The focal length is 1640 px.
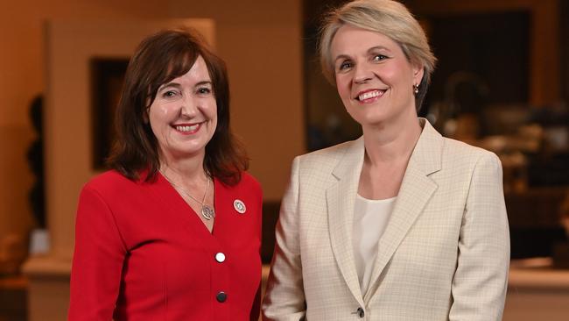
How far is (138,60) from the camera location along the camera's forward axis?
12.6 feet

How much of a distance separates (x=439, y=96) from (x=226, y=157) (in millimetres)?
12782

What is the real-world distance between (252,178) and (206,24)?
528 cm

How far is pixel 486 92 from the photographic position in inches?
664

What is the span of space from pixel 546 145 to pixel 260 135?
11.8 feet

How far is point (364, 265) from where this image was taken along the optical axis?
3.87m

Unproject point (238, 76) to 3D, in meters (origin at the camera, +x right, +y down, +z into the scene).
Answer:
(-0.34, -0.62, 12.22)

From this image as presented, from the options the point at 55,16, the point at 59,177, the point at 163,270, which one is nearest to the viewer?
the point at 163,270

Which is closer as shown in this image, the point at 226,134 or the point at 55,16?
the point at 226,134

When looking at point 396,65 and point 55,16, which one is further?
point 55,16

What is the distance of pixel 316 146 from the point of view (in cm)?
1347

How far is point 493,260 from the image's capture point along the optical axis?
3.73 meters

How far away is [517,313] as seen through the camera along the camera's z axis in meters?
5.95

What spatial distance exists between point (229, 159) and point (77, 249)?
0.65m

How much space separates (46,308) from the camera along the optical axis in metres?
6.97

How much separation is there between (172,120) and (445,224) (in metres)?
0.68

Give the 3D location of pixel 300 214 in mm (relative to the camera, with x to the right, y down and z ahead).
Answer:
(40, 135, 4094)

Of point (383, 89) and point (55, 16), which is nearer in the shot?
point (383, 89)

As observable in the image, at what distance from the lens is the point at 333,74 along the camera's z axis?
4.11 metres

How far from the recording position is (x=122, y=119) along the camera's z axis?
392 centimetres

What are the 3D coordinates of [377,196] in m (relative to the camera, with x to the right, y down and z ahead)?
(0.23, 0.09, 4.01)

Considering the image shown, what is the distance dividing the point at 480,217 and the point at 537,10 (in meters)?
13.1

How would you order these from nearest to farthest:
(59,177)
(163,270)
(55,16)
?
(163,270)
(59,177)
(55,16)
